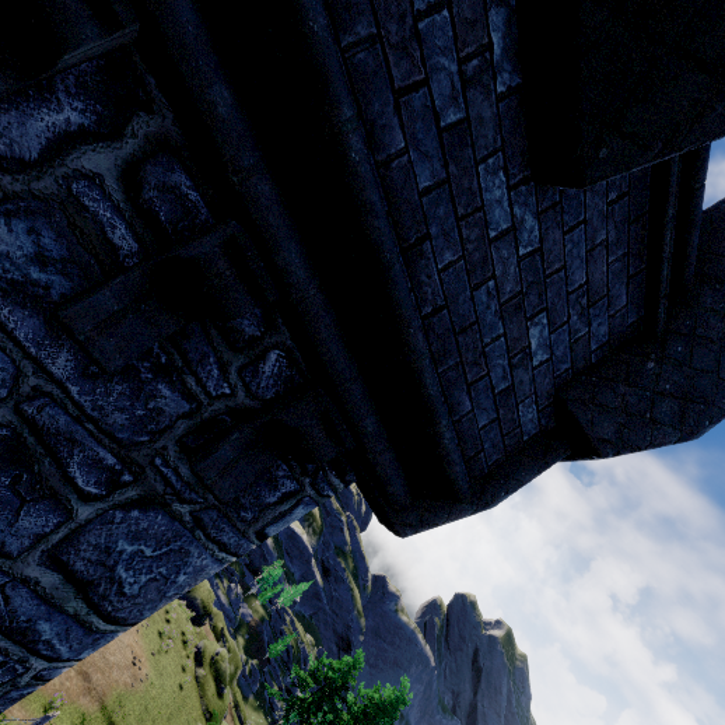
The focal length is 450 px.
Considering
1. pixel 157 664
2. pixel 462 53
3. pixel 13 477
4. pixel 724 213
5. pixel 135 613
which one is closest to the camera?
pixel 462 53

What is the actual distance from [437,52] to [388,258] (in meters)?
0.76

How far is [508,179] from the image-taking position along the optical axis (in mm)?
2130

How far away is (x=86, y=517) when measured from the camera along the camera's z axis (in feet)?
7.81

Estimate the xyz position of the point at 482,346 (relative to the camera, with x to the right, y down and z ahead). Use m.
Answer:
(0.66, -0.08, 2.50)

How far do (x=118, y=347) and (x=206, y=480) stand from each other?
88 centimetres

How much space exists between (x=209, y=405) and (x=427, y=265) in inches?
54.2

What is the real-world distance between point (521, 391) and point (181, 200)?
7.09 feet

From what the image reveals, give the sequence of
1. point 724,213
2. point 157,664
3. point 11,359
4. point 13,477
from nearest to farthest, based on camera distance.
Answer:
point 11,359, point 13,477, point 724,213, point 157,664

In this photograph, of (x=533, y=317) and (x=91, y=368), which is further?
(x=533, y=317)

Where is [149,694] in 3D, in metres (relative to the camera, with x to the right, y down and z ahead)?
(-13.21, 20.62, 26.20)

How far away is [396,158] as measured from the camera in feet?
6.06

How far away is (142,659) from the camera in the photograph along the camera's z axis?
91.9ft

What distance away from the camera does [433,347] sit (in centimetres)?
234

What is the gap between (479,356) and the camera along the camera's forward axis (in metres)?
2.52

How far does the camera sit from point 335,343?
2151 mm

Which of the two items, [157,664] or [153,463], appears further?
[157,664]

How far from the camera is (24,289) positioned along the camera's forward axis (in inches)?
73.2

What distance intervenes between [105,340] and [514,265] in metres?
1.98

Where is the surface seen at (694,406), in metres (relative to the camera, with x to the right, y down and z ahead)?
(2.20, 0.30, 3.01)

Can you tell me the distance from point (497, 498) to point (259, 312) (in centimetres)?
197

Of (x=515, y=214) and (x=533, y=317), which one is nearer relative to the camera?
(x=515, y=214)

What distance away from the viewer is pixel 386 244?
1913mm
